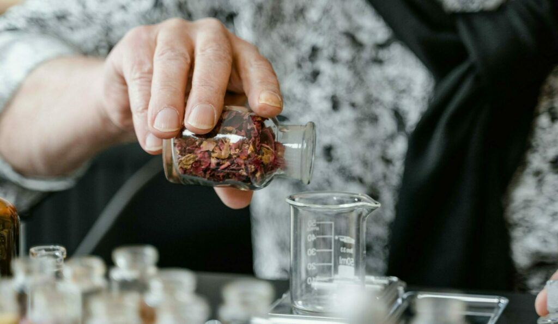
What would a ruler say the clear glass bottle at (241, 153) is, lengthwise? No need to be exact.
Answer: 3 inches
Planning a pinch grasp: is the glass beaker narrower than the 0.9 inches finger gap? Yes or no?
Answer: no
